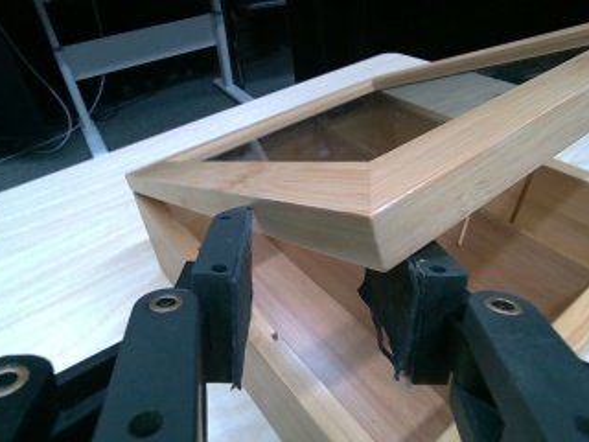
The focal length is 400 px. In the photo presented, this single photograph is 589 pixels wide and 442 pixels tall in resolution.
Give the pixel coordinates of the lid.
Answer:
[363, 197]

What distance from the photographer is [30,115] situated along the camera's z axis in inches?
67.04

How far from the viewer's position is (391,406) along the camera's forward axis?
0.723ft

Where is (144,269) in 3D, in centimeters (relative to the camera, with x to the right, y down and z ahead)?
(-11.9, 3.9, 31.1)

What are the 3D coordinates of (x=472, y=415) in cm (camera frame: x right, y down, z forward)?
(2.9, 3.2, 6.7)

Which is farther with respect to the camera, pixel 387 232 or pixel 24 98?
pixel 24 98

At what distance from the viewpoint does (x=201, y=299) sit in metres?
0.075

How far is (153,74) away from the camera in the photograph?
2397 mm

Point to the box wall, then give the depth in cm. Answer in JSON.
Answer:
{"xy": [319, 387], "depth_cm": 15.3}

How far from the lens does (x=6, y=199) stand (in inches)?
15.66

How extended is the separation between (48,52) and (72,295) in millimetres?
2020

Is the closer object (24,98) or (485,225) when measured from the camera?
(485,225)

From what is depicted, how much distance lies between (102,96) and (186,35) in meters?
0.609

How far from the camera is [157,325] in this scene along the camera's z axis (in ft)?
0.207

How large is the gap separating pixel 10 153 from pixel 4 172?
0.179 metres

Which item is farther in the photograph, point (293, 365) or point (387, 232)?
point (293, 365)

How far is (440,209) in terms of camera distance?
88 mm

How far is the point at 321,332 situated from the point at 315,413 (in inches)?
4.45

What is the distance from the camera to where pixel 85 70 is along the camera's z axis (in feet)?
6.044
